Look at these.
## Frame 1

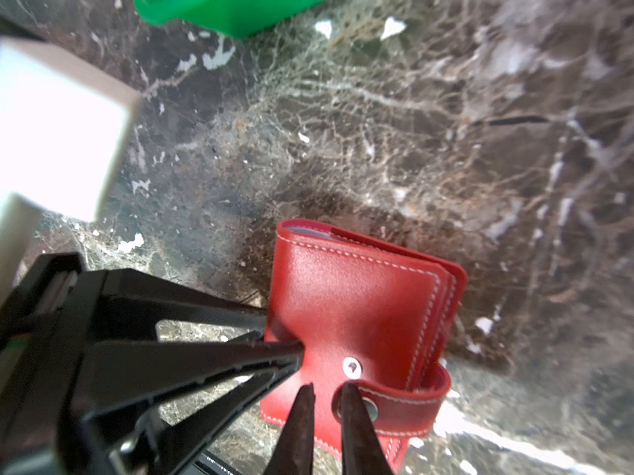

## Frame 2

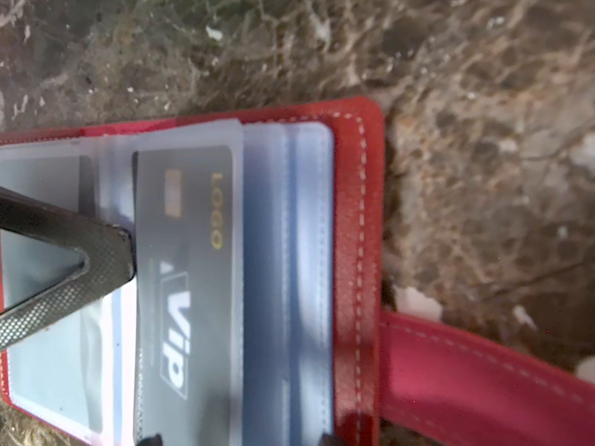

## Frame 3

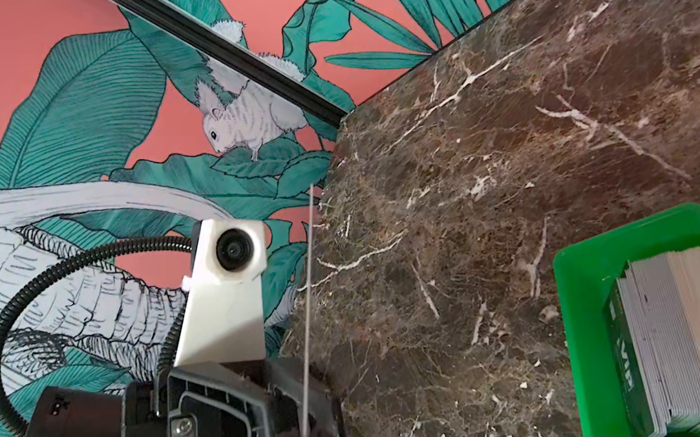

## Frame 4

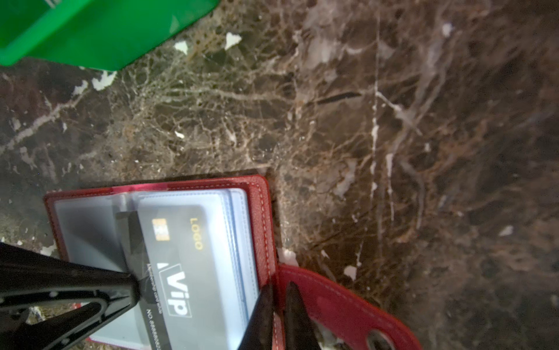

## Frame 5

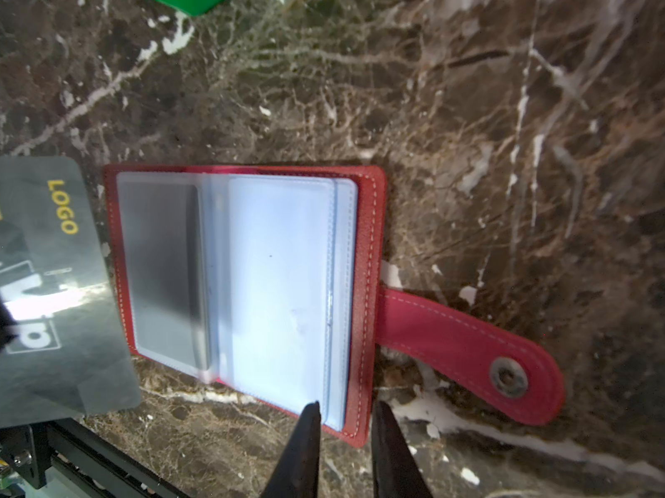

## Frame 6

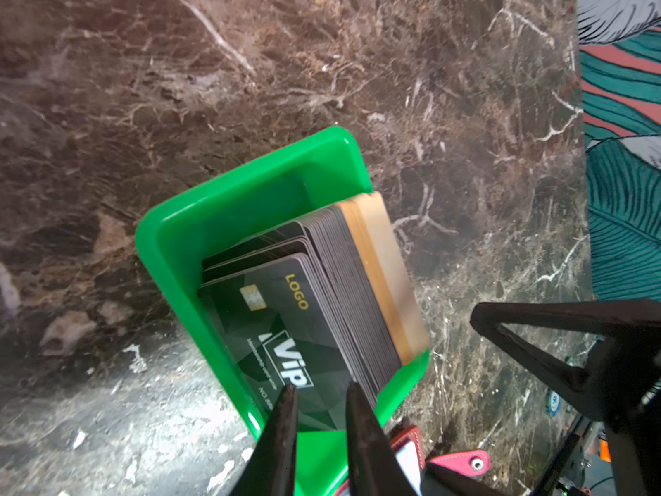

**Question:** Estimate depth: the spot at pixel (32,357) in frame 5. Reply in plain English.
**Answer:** Around 99mm.

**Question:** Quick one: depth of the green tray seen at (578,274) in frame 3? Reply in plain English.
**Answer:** 345mm from the camera.

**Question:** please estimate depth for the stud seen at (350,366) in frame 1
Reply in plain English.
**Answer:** Maybe 113mm.

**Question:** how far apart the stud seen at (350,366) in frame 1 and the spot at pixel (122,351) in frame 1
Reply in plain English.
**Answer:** The distance is about 83mm.

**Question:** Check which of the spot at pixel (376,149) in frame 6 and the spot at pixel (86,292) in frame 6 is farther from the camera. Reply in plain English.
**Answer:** My answer is the spot at pixel (376,149) in frame 6.

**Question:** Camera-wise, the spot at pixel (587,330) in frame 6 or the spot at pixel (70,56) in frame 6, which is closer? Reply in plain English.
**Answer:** The spot at pixel (70,56) in frame 6, I think.

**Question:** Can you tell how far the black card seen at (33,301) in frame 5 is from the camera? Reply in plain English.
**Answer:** Depth: 95mm.

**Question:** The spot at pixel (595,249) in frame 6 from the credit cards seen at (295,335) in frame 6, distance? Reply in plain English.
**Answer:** Somewhere around 631mm.

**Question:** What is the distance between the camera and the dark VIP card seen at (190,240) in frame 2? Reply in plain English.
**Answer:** Roughly 106mm.

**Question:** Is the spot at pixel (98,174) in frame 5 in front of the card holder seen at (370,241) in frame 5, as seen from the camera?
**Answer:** No.

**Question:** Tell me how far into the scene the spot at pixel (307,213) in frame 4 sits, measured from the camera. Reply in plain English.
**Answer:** It's 90mm away.

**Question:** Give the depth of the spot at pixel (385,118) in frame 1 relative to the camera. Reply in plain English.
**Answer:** 106mm.

